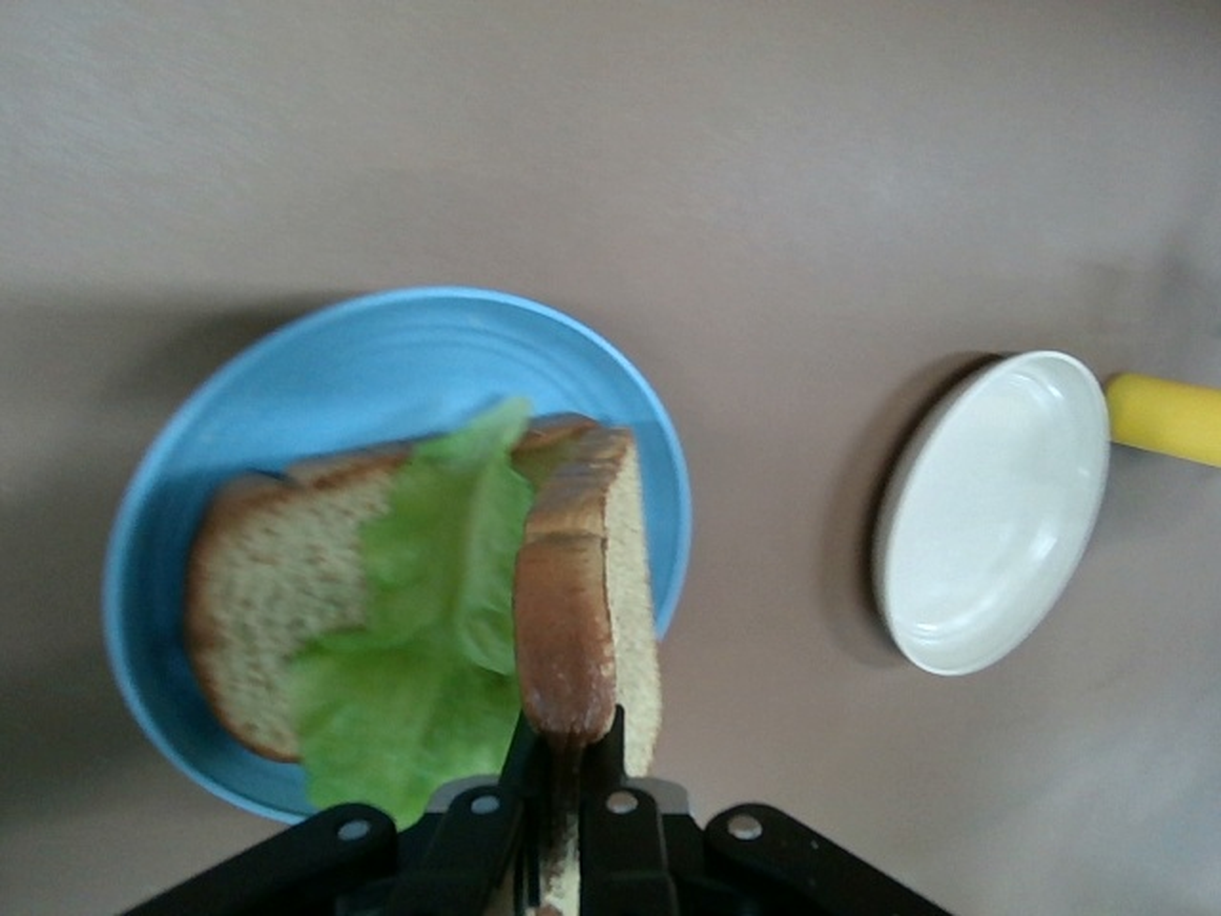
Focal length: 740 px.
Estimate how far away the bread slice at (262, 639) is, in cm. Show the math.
True size ≈ 9.3 cm
Endpoints: (235, 737), (312, 461)
Apparent size = √((312 − 235)² + (737 − 461)²) = 287 px
Depth = focal length × true size / apparent size = 740 × 9.3 / 287 = 24.0 cm
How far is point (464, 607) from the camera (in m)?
0.25
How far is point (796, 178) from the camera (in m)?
0.32
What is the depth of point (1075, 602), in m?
0.56
